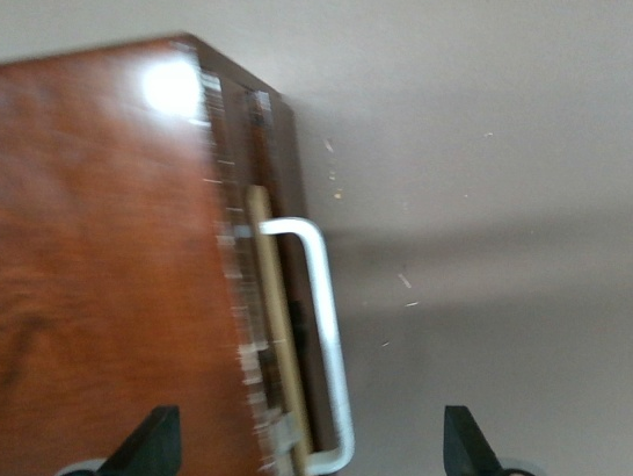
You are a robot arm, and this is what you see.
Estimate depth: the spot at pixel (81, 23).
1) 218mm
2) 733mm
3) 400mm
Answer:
3
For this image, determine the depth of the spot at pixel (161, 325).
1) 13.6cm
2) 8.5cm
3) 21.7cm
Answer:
3
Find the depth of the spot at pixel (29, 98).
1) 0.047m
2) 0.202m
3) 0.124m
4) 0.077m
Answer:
2
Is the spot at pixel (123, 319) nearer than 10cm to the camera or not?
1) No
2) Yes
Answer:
1
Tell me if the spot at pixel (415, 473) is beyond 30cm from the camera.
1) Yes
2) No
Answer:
1
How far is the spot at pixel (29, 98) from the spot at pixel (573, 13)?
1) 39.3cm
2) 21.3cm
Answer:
1
